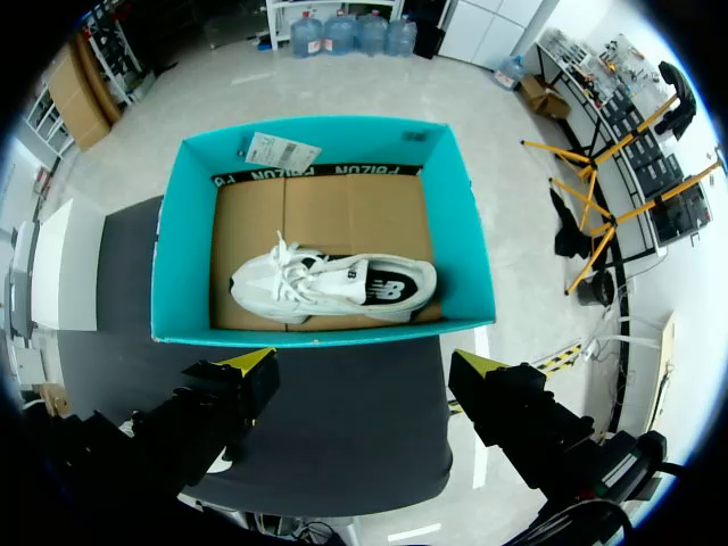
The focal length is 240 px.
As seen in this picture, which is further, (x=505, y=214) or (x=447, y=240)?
(x=505, y=214)

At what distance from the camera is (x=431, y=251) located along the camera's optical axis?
40.5 centimetres

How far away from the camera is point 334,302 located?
27.1cm

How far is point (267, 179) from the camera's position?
400 mm

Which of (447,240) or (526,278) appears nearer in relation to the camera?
(447,240)

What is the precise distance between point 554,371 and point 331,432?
1670mm

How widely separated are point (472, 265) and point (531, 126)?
248.0 centimetres

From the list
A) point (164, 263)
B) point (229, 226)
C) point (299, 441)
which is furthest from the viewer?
point (229, 226)

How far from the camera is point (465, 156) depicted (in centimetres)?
143.6

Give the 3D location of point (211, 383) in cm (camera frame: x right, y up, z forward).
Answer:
(-5.2, -3.9, 6.2)

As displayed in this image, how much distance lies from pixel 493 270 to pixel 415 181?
1.082 m

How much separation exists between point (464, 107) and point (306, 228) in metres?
1.966

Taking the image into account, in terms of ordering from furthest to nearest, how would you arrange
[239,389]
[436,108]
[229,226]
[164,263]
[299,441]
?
[436,108], [229,226], [299,441], [164,263], [239,389]

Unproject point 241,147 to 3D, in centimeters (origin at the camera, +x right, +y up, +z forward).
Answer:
(-18.9, 18.5, 30.0)

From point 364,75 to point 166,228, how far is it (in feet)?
6.683

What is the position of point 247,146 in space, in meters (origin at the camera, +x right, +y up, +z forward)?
(-0.180, 0.185, 0.300)

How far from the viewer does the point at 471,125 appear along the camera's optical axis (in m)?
1.520

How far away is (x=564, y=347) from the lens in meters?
1.225

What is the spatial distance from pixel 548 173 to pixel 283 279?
2.272m

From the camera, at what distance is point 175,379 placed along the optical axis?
31.3 cm

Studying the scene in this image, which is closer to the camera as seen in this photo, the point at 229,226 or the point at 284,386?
the point at 284,386

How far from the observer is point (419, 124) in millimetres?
295

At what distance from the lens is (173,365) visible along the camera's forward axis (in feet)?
1.040
